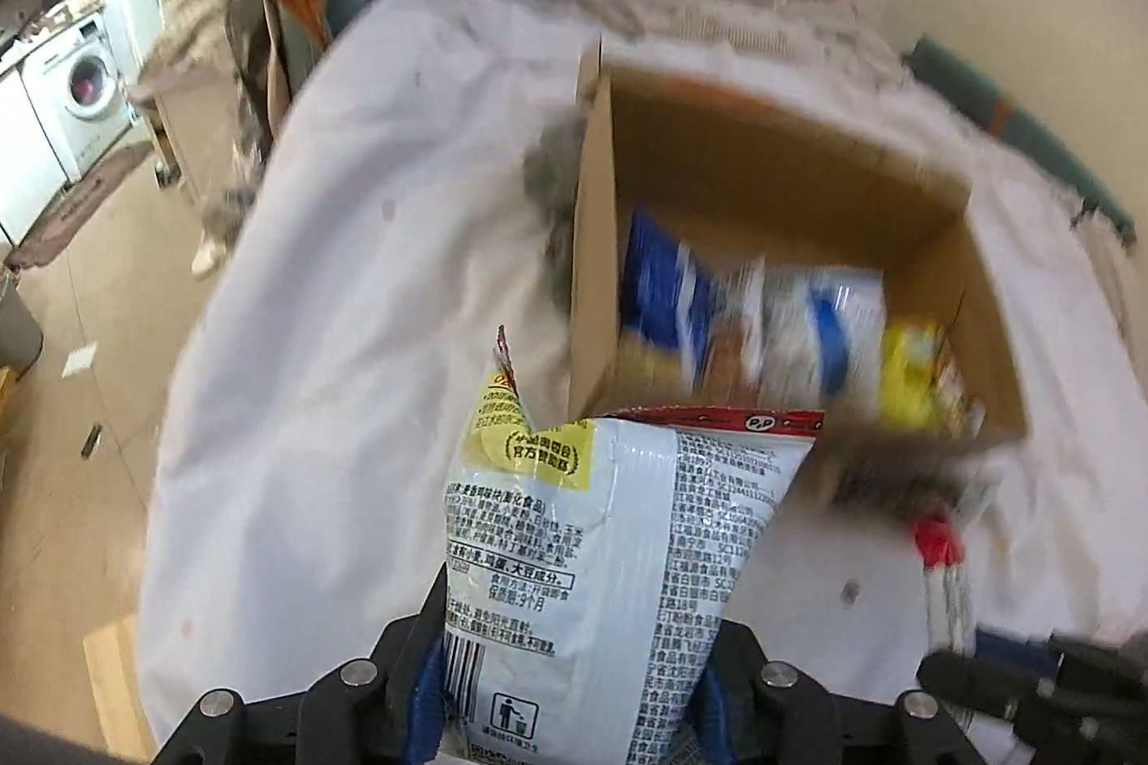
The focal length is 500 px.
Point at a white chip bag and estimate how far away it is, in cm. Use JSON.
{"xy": [597, 541], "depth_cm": 8.9}
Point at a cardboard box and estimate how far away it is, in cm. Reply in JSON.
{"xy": [732, 172], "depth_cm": 27.5}
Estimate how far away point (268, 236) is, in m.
0.274
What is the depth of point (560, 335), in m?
0.297
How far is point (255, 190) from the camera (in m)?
0.496
